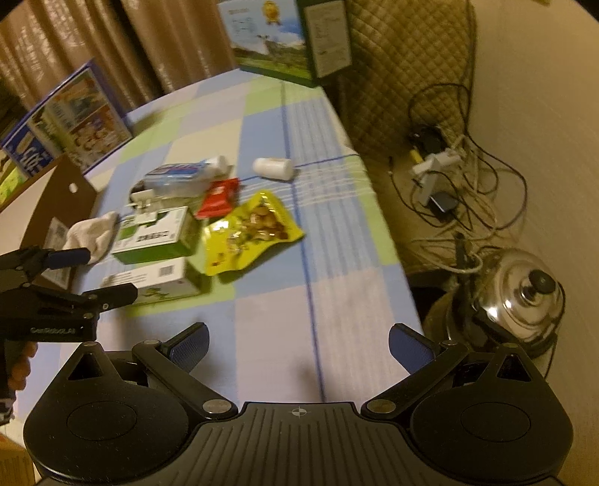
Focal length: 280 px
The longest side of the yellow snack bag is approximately eleven centimetres.
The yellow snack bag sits thirty centimetres from the camera.
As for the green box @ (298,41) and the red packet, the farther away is the green box.
